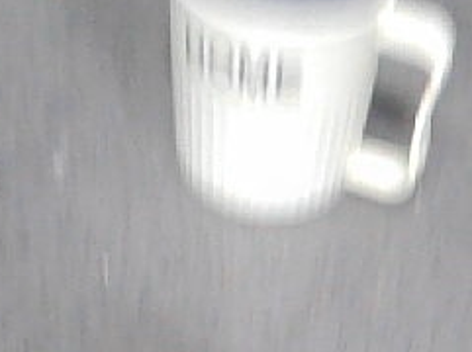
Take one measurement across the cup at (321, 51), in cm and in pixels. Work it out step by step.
True span ~ 10.2 cm
Edge pixels: (170, 59), (450, 45)
Span in pixels = sqrt((450 - 170)**2 + (59 - 45)**2) = 280 px
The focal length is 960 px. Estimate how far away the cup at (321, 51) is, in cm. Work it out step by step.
Distance = focal length * true span / span in pixels = 960 * 10.2 / 280 = 35.0 cm
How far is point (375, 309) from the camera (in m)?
0.366
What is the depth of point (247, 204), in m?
0.388
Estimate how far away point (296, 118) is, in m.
0.353
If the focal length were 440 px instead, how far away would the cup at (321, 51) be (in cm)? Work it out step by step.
Distance = focal length * true span / span in pixels = 440 * 10.2 / 280 = 16.0 cm
